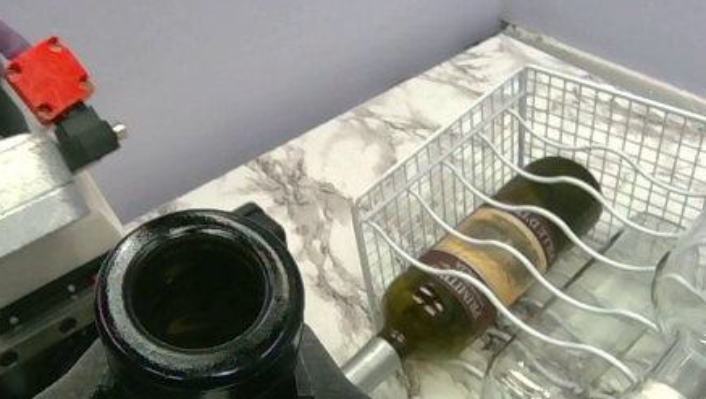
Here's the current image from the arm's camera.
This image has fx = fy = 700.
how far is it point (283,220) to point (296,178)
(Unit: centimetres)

~6.7cm

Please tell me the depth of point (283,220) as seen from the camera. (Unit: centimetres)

I'd estimate 71.2cm.

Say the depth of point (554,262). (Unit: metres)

Estimated at 0.621m.

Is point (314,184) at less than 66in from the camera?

yes

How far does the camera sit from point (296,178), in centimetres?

Approximately 76.2cm.

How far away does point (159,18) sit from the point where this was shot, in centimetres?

Around 70.0cm.

